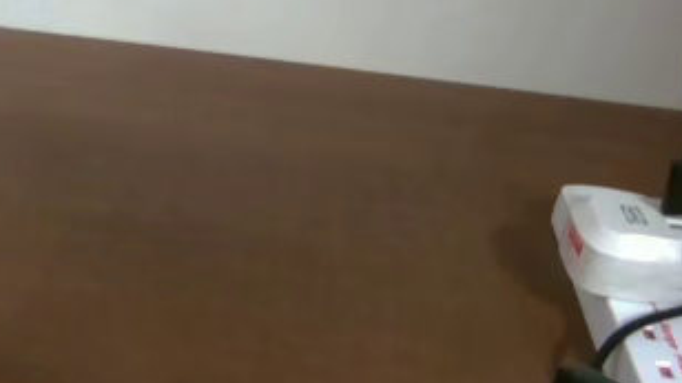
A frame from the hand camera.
Where along the depth axis is the spot at column 658, row 297, counting from the camera (cm)? Leave out the unit. Answer: 37.8
What's the as-the-crow-flies distance from the spot at column 658, row 297 to the spot at column 598, row 226 (cm)? Leave out the unit. Answer: 4.1
what is distance of the spot at column 324, row 215 to the camera
Answer in cm. Leave out the unit. Answer: 44.4
How far away from the viewer does the spot at column 598, row 226 sit (cm)? Leave out the unit. Answer: 39.4
Tell me the distance from the camera to the spot at column 581, row 202. Answer in cm. Leave out the unit. Answer: 43.4
Compared with the spot at column 244, row 36, is the spot at column 601, row 291 farther from the camera? Return a boolean. Answer: false
what is distance between the spot at column 601, row 291 and the spot at column 324, row 215
Answer in cm. Leave out the unit. Answer: 15.1
Please report the distance between the lens and the spot at column 660, row 306. Answer in cm. Leave out the unit. Answer: 37.5
